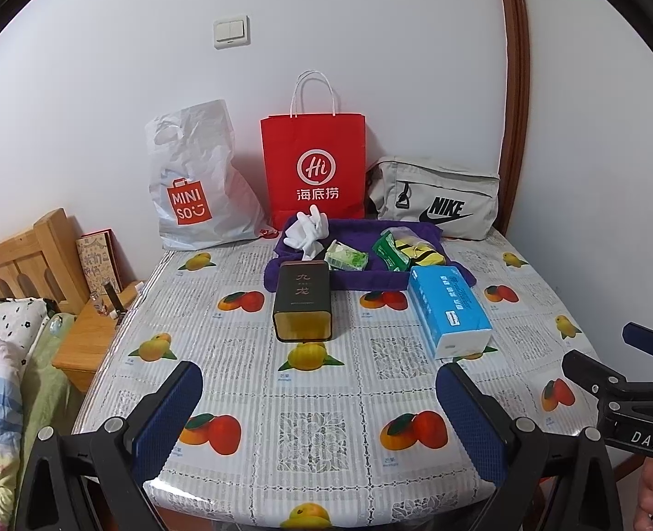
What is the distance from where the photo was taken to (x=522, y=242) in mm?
744

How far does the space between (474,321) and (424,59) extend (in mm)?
667

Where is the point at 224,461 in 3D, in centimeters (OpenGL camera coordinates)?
(-11.3, -21.5, -24.2)

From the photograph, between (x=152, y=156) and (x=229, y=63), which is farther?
(x=229, y=63)

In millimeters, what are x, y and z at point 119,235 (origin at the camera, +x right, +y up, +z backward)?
(-666, 109, -729)

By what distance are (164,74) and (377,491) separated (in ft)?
3.012

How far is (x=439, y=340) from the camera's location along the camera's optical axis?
0.343 meters

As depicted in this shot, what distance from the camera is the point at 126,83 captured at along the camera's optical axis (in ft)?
1.635

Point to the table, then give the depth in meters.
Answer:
(241, 406), 0.305 meters

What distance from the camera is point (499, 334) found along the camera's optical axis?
0.398 meters

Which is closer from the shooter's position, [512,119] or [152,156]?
[152,156]

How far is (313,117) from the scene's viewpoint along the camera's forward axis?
21.24 inches

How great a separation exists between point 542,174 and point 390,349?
0.698 m

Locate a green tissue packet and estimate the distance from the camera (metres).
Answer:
[346, 257], 0.511 metres

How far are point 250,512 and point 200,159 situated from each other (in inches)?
22.30

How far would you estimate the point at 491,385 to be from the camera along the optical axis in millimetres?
318

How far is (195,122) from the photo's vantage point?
43.5 centimetres

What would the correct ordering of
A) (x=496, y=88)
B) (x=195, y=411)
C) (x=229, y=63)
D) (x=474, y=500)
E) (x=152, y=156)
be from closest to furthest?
(x=474, y=500) < (x=195, y=411) < (x=152, y=156) < (x=229, y=63) < (x=496, y=88)

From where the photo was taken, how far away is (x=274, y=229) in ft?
2.246
